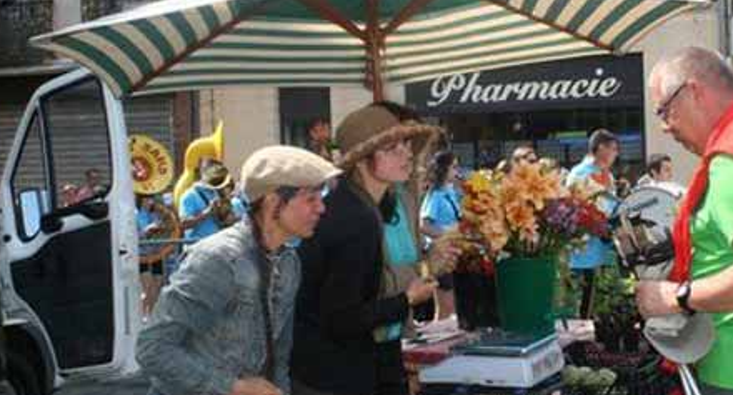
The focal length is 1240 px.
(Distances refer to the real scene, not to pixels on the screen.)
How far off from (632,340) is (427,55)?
2659 millimetres

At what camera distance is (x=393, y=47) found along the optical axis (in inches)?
276

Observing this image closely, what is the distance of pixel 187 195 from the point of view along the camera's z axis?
1181 cm

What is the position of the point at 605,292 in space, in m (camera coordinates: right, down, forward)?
(1.00, 0.40, 5.11)

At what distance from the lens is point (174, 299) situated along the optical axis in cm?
358

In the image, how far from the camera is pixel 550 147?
1848 centimetres

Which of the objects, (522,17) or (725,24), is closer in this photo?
(522,17)

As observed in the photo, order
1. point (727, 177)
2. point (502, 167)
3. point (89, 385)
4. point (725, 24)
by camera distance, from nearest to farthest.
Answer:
point (727, 177) < point (502, 167) < point (89, 385) < point (725, 24)

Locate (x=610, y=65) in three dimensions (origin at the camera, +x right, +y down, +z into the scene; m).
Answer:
(3.54, -1.92, 17.82)

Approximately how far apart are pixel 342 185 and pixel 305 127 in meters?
15.7

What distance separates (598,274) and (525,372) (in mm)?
1591

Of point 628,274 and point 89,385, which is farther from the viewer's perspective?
point 89,385

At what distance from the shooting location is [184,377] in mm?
3507

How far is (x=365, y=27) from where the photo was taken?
20.3 ft

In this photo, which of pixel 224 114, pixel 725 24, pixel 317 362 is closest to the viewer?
pixel 317 362

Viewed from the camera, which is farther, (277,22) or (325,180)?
(277,22)

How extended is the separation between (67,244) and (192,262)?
17.1 ft

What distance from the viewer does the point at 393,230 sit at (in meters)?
4.85

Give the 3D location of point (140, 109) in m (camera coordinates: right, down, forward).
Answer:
(-3.64, -1.42, 20.55)

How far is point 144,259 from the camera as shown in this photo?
12.5 m

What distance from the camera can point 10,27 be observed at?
22.1 meters

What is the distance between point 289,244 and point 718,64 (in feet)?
4.89

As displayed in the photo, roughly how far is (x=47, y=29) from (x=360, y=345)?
1907 centimetres
